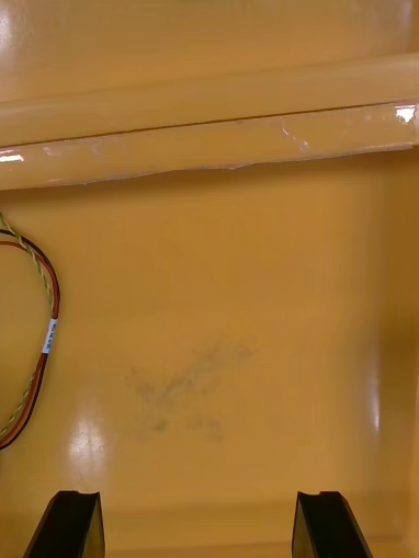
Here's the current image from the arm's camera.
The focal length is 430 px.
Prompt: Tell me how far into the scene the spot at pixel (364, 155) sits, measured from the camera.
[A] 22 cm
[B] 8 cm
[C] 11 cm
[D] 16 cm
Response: [A] 22 cm

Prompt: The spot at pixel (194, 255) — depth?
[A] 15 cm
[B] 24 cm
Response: [B] 24 cm

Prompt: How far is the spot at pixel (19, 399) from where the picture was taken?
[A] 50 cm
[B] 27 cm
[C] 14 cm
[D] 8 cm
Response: [B] 27 cm

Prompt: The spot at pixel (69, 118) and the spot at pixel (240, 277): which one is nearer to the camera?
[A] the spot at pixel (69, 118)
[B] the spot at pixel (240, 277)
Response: [A] the spot at pixel (69, 118)

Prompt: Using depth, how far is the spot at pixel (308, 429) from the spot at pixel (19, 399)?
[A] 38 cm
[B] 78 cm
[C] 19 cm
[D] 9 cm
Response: [C] 19 cm

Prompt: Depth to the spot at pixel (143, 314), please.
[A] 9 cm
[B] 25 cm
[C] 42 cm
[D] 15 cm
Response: [B] 25 cm

